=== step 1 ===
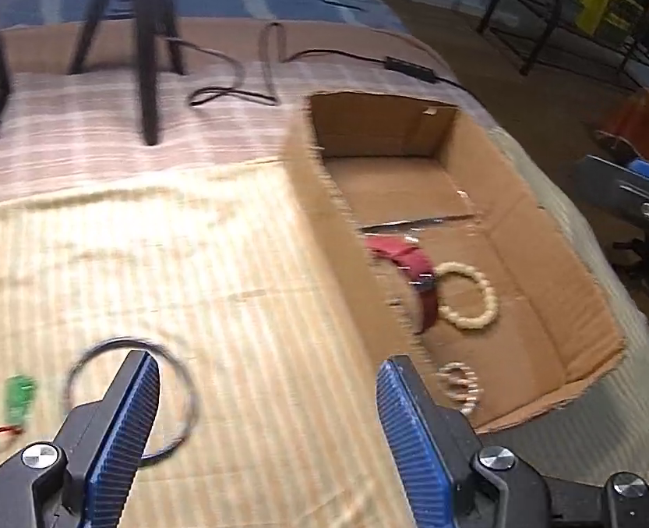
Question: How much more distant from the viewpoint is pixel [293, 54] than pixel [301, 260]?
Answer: 183 millimeters

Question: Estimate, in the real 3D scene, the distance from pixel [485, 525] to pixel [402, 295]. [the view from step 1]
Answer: 212 millimeters

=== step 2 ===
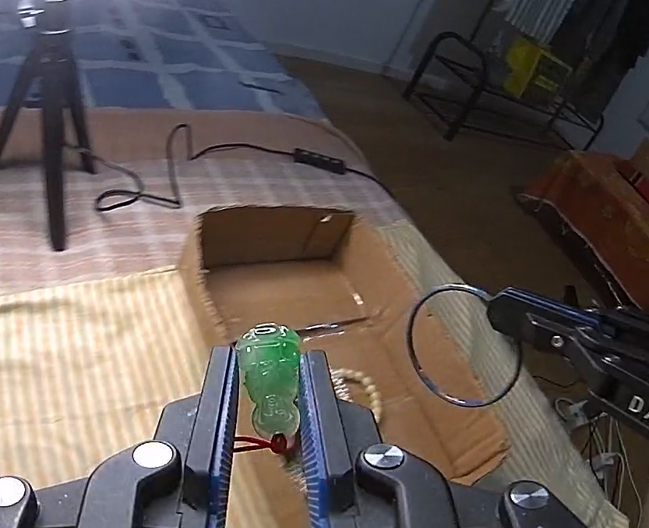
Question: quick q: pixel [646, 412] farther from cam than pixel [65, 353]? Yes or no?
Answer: No

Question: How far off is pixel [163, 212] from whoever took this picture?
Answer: 438 millimeters

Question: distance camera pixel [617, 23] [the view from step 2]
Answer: 1716 millimeters

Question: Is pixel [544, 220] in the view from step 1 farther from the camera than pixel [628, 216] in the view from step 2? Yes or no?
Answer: No

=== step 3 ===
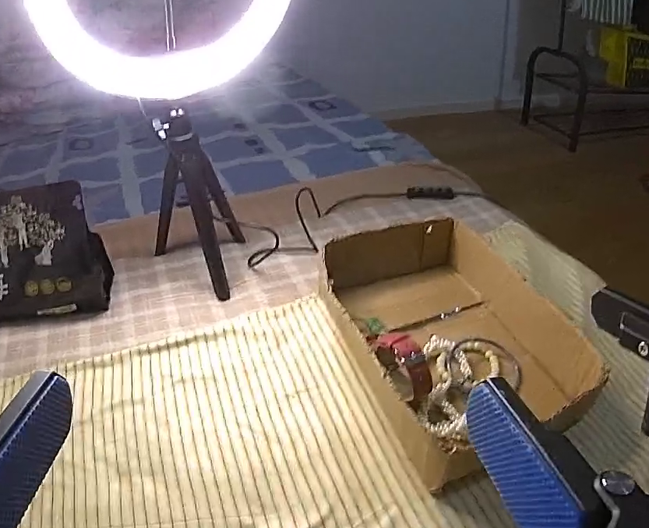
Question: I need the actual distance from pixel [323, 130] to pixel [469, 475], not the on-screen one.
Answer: 808 millimeters

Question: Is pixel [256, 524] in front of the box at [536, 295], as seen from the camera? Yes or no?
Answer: Yes

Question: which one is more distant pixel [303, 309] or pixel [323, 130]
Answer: Pixel [323, 130]

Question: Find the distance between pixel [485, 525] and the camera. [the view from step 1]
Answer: 69 millimeters

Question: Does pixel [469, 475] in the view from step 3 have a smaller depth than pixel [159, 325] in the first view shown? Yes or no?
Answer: No

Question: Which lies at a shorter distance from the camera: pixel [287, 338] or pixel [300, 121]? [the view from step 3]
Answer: Pixel [287, 338]

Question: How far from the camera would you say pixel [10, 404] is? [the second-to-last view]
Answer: 249 millimeters

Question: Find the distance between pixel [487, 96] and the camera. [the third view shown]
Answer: 2156 millimeters

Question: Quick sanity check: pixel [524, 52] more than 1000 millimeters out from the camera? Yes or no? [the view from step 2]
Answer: Yes

